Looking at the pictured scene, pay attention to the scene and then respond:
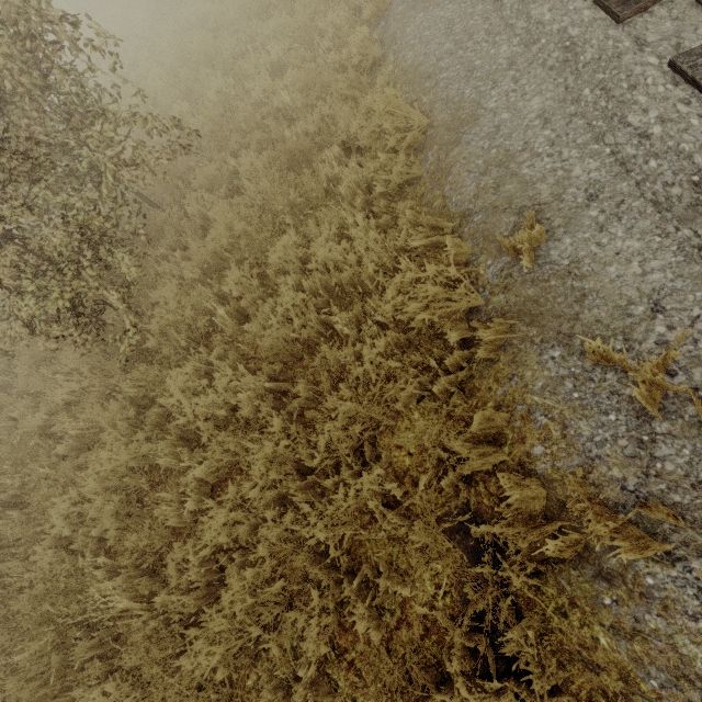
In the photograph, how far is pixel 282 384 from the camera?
3.59 metres

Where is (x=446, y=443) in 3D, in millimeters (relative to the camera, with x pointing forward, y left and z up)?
(2604, -712, -687)

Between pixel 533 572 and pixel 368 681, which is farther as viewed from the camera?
pixel 368 681

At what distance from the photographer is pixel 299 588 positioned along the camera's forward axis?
261 cm

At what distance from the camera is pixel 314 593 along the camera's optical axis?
8.02 feet

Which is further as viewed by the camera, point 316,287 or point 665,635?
point 316,287

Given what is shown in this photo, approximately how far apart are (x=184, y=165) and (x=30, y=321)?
3.39m

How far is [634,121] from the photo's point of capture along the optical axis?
2658 mm

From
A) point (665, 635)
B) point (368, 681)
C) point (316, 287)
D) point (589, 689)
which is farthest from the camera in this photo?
point (316, 287)

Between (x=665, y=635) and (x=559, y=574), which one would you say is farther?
(x=559, y=574)

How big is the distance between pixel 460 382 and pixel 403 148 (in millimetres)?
2781

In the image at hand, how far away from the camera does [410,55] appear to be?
4.50 meters

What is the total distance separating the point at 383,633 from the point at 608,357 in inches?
92.6

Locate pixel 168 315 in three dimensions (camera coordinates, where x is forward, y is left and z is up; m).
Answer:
(4.08, 2.12, 0.41)

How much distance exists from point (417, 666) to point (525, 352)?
2170 mm

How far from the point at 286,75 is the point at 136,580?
7207 millimetres

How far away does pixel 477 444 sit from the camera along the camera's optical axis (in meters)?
2.64

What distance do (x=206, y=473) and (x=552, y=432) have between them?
3044mm

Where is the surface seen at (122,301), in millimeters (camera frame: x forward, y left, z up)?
(3922, 2555, 558)

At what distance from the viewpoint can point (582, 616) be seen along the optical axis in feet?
6.56

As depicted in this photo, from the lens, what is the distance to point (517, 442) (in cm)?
250

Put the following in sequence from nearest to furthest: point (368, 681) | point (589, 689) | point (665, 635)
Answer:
point (665, 635), point (589, 689), point (368, 681)

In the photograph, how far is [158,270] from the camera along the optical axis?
16.7 feet
